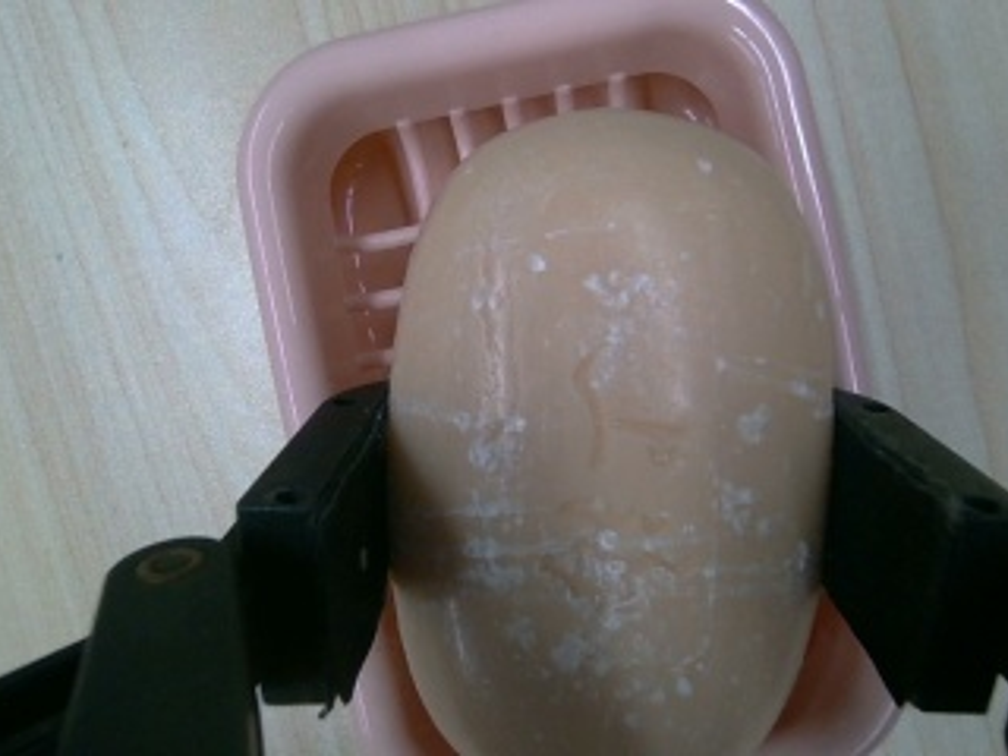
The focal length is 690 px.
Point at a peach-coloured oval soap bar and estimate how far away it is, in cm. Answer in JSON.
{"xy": [612, 357], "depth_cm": 6.9}
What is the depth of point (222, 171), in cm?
13.4
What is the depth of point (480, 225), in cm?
7.4
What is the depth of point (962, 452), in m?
0.133
